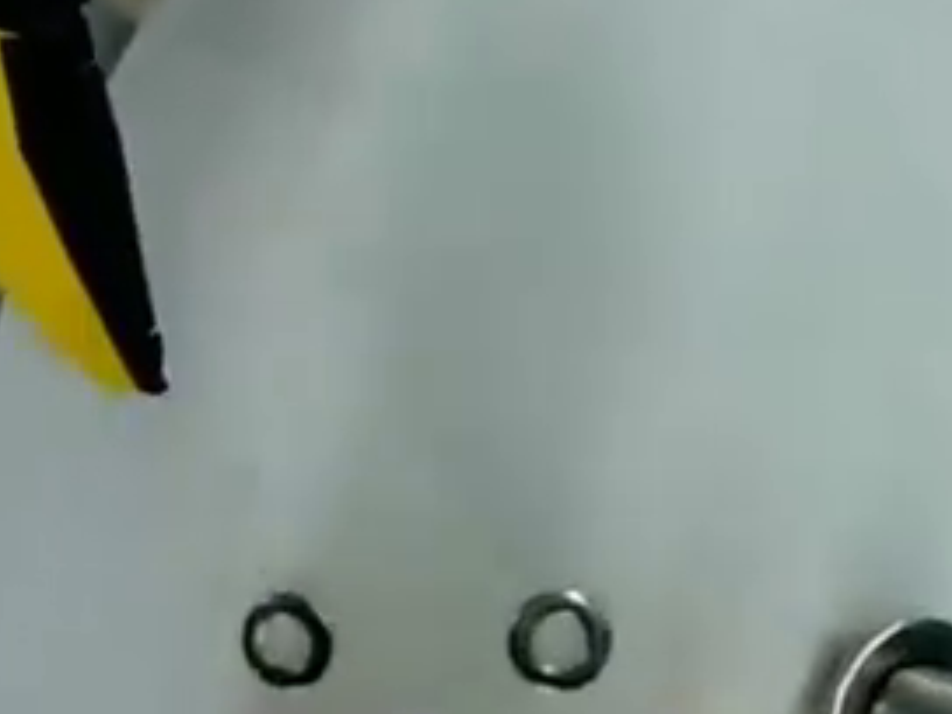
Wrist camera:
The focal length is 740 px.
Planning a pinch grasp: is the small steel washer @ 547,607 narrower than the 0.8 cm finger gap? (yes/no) No
